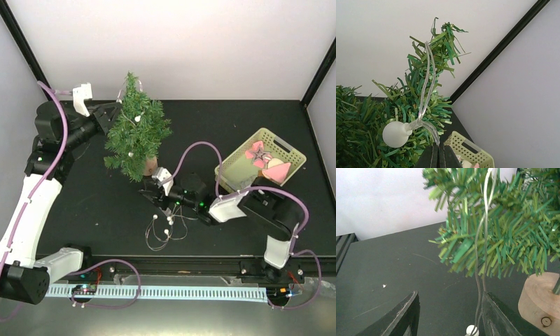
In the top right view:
### Is the spot at pixel column 533, row 78 or the white bulb at pixel column 396, row 133 the nearer one?
The white bulb at pixel column 396, row 133, I think.

### Is the spot at pixel column 541, row 89 or the spot at pixel column 336, row 146 the nearer one?
The spot at pixel column 336, row 146, I think.

### Is the spot at pixel column 405, row 35 or the spot at pixel column 396, row 76 the nearer one?
The spot at pixel column 405, row 35, I think.

### Is the spot at pixel column 392, row 141 or the spot at pixel column 376, row 43 the nearer one?
The spot at pixel column 392, row 141, I think.

